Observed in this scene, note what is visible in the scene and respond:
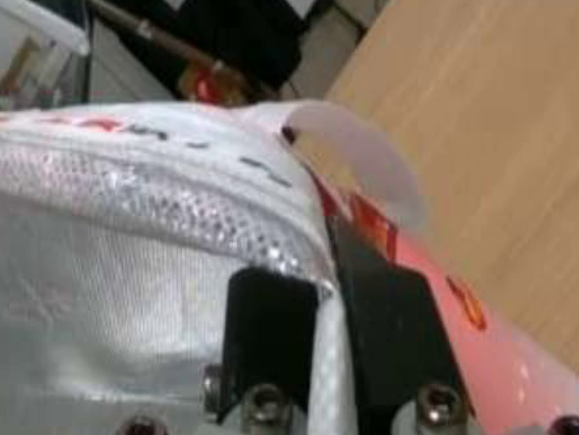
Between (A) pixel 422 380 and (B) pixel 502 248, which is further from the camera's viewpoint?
(B) pixel 502 248

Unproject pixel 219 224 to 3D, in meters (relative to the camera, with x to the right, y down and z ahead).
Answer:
(-0.014, 0.001, 0.127)

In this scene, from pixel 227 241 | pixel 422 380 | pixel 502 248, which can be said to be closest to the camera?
pixel 422 380

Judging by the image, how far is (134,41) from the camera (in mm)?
2582

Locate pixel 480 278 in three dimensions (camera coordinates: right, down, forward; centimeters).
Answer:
(12.5, 3.1, 42.6)

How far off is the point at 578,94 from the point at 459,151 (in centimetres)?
9.5

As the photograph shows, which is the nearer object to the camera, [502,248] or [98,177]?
[98,177]

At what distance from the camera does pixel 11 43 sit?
7.120 ft

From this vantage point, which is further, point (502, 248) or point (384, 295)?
point (502, 248)

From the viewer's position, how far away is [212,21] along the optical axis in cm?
265.6

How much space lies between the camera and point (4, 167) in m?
0.138

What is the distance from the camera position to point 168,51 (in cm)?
263.1

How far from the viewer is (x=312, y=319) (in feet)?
0.386

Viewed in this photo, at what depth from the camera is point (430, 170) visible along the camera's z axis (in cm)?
51.7

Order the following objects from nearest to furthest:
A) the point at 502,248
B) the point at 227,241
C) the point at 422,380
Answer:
the point at 422,380 → the point at 227,241 → the point at 502,248

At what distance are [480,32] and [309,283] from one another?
47.3 cm

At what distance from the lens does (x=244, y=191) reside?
0.130 metres

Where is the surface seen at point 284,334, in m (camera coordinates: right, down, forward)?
(-0.001, 0.016, 0.115)

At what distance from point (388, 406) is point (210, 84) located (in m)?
2.583

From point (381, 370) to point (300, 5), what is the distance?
2817mm

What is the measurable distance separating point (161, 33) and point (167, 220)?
2581mm

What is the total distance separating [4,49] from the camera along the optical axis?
2.171m
